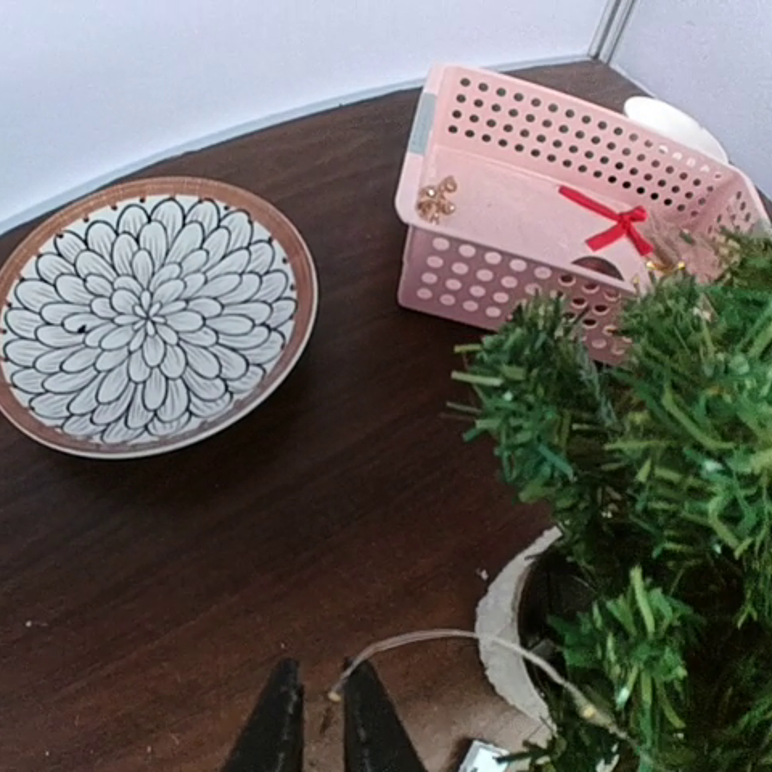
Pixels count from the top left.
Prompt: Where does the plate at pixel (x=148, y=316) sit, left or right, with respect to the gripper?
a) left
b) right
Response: a)

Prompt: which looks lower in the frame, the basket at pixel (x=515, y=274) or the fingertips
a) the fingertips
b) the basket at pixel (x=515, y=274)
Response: a)

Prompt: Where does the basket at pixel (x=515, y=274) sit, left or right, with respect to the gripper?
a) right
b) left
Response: a)

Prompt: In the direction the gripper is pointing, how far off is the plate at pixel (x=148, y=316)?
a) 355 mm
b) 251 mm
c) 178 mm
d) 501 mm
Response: b)

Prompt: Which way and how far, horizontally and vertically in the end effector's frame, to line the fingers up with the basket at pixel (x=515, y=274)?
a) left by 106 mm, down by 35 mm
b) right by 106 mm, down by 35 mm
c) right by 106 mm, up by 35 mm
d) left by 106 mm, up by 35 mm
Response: c)

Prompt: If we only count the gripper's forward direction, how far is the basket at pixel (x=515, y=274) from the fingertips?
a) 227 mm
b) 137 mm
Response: a)

